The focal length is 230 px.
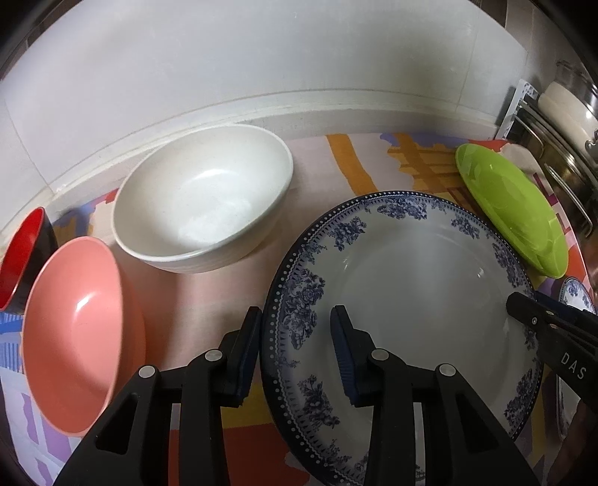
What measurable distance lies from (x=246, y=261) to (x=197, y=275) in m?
0.035

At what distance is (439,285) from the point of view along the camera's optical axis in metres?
0.144

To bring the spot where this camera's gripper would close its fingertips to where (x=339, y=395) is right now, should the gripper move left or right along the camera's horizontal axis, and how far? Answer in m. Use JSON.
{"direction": "right", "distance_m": 0.022}

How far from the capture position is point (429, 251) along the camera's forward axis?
0.154 m

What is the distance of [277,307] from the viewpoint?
116 millimetres

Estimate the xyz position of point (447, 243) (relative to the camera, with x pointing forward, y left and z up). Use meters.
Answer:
(0.156, -0.121, 0.008)

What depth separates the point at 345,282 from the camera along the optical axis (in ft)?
0.446

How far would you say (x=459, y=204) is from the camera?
18.2cm

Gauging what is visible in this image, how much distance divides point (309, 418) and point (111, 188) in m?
0.268

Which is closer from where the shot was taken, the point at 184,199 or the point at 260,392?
the point at 260,392

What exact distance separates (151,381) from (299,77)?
0.804 ft

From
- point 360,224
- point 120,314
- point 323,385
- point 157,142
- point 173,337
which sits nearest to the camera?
point 120,314

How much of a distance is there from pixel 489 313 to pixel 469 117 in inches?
11.61

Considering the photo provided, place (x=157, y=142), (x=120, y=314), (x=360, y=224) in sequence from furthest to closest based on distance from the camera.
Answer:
(x=157, y=142)
(x=360, y=224)
(x=120, y=314)

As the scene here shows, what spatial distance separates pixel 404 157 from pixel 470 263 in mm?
129

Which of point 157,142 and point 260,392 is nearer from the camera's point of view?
point 260,392

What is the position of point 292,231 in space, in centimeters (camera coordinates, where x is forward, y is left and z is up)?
(16.1, 0.3, 1.6)

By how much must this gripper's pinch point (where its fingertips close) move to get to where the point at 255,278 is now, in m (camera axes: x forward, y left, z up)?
(0.012, 0.026, 0.019)

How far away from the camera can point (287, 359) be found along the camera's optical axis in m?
0.103

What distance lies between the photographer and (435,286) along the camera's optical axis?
144 millimetres

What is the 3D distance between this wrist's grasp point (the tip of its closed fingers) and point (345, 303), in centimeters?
2.9

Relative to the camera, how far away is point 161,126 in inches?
6.58

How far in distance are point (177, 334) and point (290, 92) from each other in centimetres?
22.6

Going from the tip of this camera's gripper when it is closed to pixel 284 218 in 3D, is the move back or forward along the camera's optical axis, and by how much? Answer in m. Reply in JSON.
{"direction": "forward", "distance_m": 0.037}

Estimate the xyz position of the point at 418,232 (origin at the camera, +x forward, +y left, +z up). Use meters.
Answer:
(0.158, -0.093, 0.017)

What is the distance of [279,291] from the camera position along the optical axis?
0.121 metres

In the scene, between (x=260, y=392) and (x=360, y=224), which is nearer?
(x=260, y=392)
